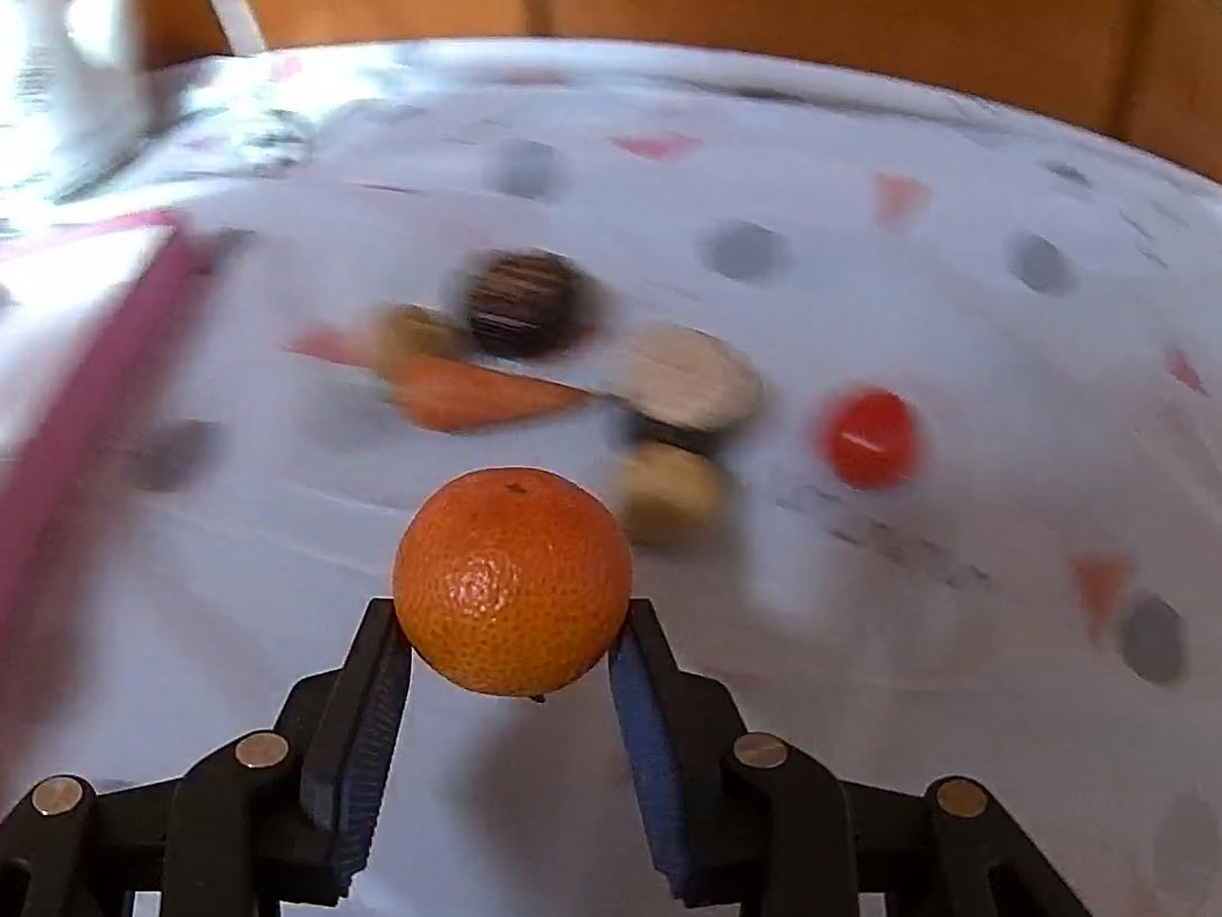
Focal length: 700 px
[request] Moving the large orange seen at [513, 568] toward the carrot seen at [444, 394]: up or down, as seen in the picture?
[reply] Up.
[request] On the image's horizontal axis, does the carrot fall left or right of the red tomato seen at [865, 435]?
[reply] Left.
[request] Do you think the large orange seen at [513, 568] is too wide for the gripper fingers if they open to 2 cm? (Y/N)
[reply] Y.
